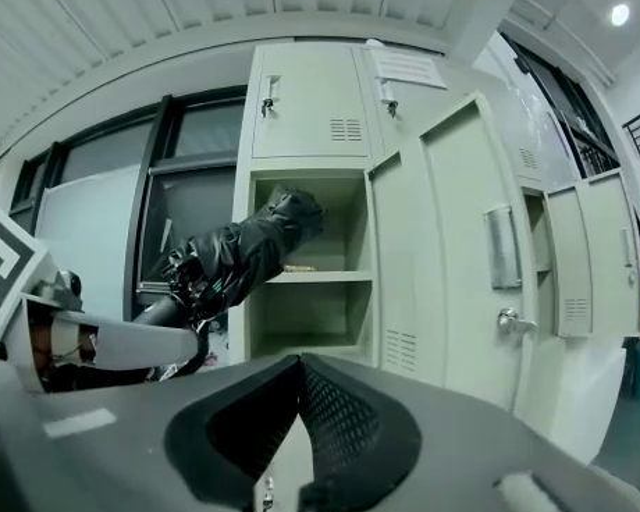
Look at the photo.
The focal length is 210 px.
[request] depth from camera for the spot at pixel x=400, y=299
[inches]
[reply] Approximately 13.3 inches.
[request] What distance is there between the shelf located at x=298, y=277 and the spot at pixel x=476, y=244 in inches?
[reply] My estimate is 12.6 inches.
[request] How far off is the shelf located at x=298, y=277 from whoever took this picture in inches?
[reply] Roughly 17.1 inches from the viewpoint.
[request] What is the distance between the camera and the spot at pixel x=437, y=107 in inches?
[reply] Looks like 17.7 inches.
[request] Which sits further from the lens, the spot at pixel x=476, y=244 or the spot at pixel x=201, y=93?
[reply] Looks like the spot at pixel x=201, y=93.
